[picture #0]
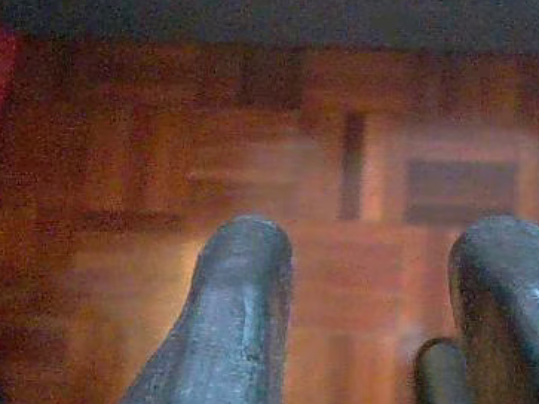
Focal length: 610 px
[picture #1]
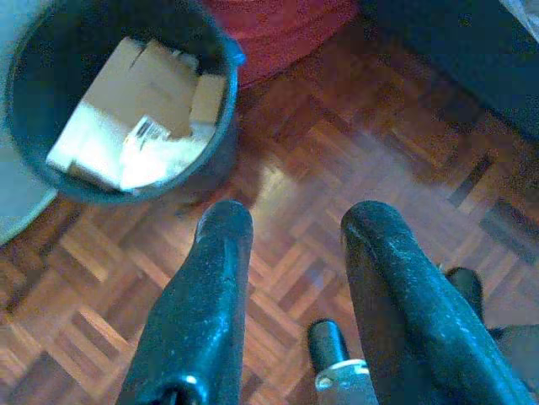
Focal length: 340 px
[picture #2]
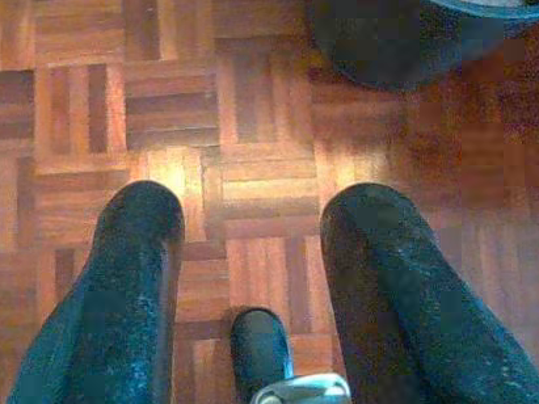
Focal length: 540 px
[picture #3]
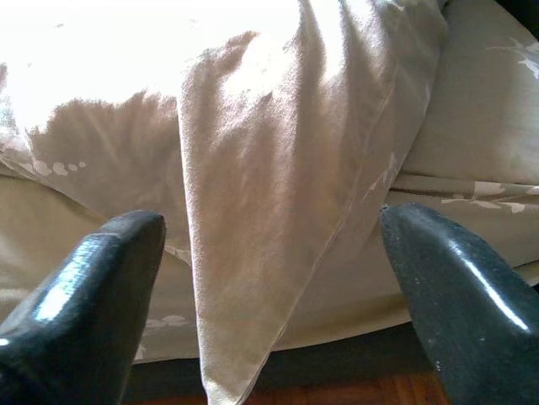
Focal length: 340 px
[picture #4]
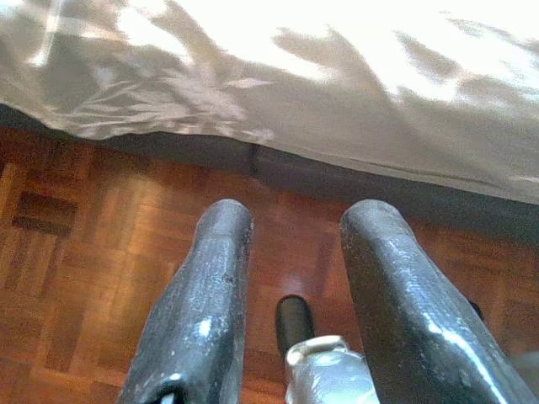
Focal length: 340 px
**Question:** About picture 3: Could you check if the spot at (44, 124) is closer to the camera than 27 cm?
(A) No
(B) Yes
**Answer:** B

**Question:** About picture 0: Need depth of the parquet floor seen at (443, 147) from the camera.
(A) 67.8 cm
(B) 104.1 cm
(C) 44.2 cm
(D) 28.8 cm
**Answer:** A

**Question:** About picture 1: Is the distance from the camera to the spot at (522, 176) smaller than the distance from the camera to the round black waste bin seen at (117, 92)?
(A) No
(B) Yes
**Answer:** A

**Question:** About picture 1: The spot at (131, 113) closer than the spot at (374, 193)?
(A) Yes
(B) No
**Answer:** A

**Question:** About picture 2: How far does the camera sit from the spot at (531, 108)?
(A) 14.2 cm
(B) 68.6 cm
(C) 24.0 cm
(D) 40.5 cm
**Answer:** B

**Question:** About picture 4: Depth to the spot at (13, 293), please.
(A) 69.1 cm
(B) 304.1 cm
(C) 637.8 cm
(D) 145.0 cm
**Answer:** A

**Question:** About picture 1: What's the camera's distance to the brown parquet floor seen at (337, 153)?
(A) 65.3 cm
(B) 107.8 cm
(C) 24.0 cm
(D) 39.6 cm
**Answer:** A

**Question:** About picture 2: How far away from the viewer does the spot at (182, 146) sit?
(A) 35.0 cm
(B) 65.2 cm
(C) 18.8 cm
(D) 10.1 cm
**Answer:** B

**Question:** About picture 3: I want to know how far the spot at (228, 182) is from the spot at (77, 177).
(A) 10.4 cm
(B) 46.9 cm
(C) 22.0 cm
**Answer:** A

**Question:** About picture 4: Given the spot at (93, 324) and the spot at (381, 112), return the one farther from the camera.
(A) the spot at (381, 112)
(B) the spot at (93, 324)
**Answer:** B

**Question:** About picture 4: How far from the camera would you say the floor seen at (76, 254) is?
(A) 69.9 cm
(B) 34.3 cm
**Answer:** A

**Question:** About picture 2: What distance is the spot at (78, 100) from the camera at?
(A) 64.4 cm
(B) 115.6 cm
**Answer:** A

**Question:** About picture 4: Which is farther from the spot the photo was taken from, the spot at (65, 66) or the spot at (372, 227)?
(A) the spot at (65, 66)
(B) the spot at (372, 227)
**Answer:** A

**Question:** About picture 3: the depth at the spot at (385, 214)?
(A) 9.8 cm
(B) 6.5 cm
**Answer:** A

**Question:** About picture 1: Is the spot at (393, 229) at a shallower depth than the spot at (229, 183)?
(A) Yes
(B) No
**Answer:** A

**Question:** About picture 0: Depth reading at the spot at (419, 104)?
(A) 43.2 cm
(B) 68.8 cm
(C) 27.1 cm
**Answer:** B

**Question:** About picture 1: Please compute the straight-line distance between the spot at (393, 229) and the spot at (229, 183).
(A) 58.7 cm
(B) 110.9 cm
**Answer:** A

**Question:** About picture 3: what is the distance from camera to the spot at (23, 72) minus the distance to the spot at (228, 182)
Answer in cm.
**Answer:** 2.5 cm

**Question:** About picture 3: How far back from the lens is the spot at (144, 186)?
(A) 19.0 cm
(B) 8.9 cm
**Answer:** A

